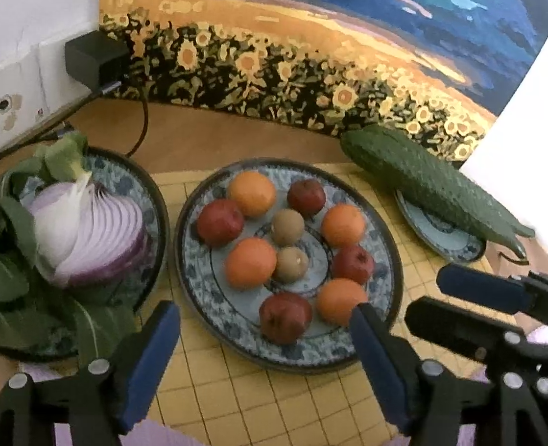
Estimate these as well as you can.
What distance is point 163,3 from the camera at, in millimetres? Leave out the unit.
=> 217
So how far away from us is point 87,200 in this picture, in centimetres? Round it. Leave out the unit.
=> 15
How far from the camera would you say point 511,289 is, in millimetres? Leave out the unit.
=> 121
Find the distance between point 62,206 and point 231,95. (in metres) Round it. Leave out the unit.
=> 0.23
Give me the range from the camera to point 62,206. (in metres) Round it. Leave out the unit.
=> 0.13
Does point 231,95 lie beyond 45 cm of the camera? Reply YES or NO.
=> NO
